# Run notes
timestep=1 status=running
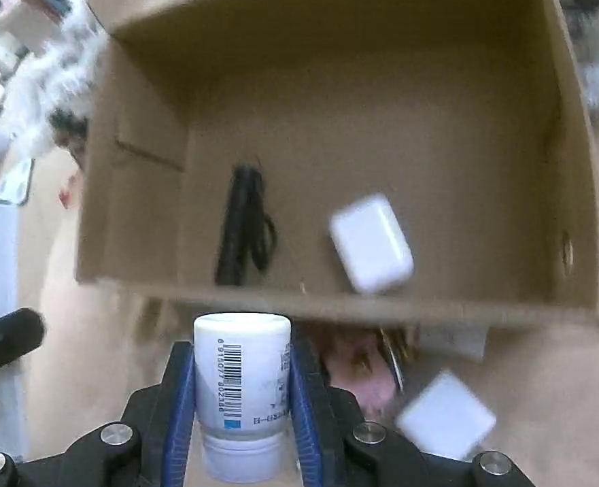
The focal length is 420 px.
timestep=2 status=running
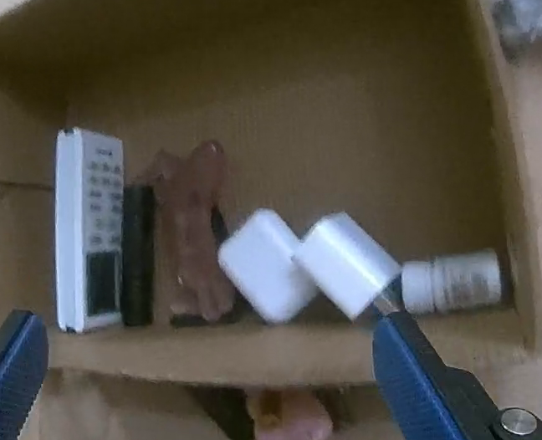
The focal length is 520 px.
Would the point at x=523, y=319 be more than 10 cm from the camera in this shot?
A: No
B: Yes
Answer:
B
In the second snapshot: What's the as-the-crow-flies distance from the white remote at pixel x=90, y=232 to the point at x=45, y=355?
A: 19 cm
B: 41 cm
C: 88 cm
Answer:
A
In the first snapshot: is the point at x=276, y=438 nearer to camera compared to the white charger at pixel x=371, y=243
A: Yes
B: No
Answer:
A
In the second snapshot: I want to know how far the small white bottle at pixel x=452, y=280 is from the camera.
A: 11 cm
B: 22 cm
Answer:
B
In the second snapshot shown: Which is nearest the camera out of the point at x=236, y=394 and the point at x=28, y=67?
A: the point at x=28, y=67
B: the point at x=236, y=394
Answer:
B
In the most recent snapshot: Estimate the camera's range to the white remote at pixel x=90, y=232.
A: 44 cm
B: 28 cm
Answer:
B
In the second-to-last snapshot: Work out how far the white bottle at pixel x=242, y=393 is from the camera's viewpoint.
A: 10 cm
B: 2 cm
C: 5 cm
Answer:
A
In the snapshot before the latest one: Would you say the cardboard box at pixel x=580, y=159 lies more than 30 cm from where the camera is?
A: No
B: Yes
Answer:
A
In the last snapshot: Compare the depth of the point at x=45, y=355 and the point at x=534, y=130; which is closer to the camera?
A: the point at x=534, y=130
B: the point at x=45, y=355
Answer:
B
